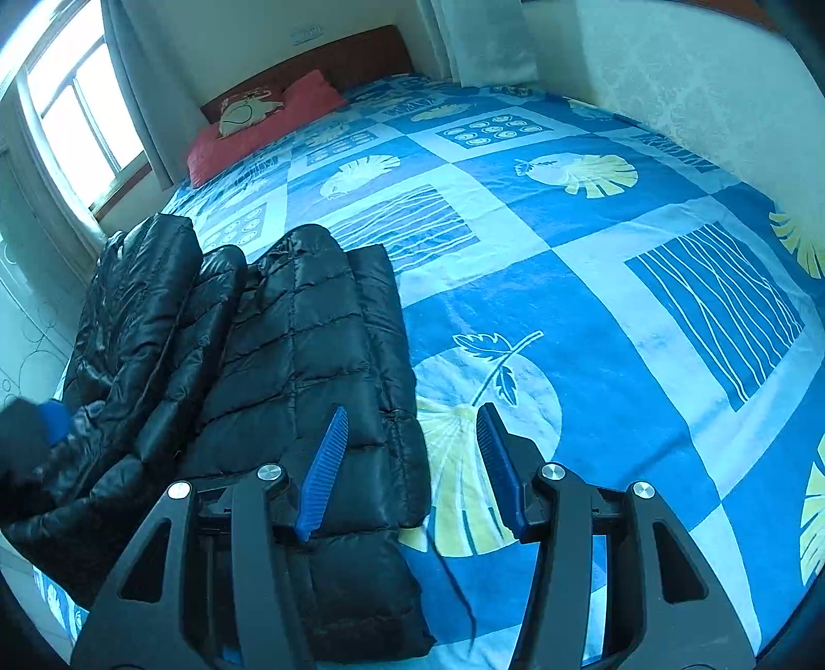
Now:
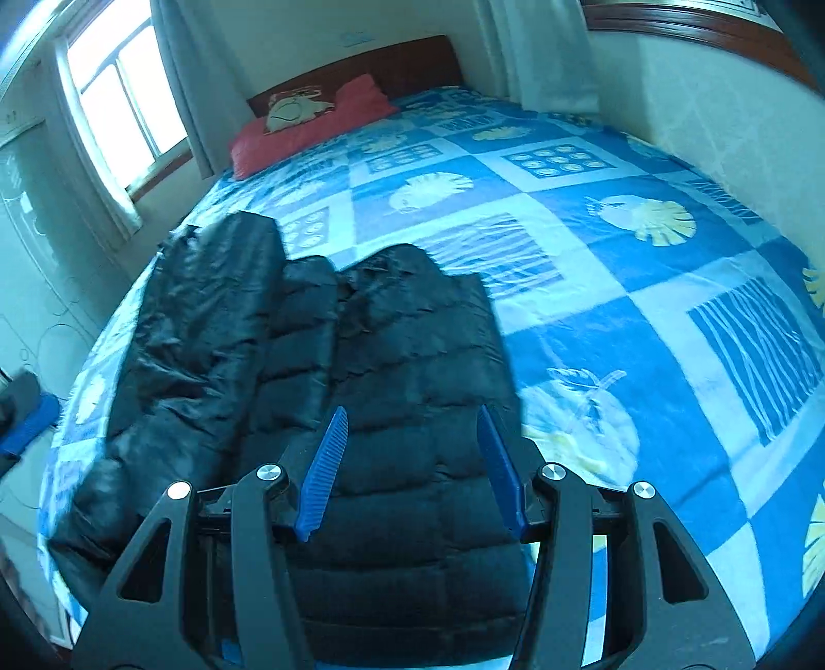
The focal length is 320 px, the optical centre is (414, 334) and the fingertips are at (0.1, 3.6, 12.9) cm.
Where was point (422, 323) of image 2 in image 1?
[302, 297]
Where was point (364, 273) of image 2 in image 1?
[270, 258]
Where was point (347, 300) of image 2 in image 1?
[257, 287]
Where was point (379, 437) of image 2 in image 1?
[252, 415]
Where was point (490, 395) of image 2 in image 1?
[358, 364]
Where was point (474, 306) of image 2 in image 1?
[367, 277]
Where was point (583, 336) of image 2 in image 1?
[496, 298]
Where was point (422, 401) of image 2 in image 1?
[292, 376]
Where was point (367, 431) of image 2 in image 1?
[242, 410]
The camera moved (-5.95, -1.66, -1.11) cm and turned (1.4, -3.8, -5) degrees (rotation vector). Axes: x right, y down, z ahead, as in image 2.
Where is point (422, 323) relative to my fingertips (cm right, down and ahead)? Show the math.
Same point in image 1: (302, 297)
Lens distortion: small
Corrected for the turn = (302, 297) rotated by (-1.4, 3.8, 5) degrees = (329, 297)
Shift in x = 329 - 422 = -93 px
Pixels from centre = 329 - 414 = -85 px
Depth = (focal length * move right - pixels from centre * move ahead) / shift = (320 * (-5.95) - (-85) * (-1.11)) / (-93) = (-1904 - 94.35) / (-93) = -1998.35 / (-93) = 21.5 cm
Right of the camera = (x - centre x) * depth / focal length = (422 - 414) * 21.5 / 320 = 0.5 cm
Down from the camera = (y - centre y) * depth / focal length = (323 - 334) * 21.5 / 320 = -0.7 cm
From the fingertips = (right, down, depth) - fingertips = (0.5, -0.7, 21.5) - (0.1, 3.6, 12.9) = (0.4, -4.3, 8.6) cm
Between the fingers? no
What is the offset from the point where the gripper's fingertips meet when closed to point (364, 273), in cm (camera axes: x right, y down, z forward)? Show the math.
Same point in image 1: (270, 258)
Lens distortion: too large to triangulate
Estimated depth: about 26.9 cm
Right of the camera: about -4.3 cm
Down from the camera: about -5.3 cm
From the fingertips = (right, down, depth) - fingertips = (-4.3, -5.3, 26.9) - (0.1, 3.6, 12.9) = (-4.4, -8.9, 14.0) cm
Between the fingers? no
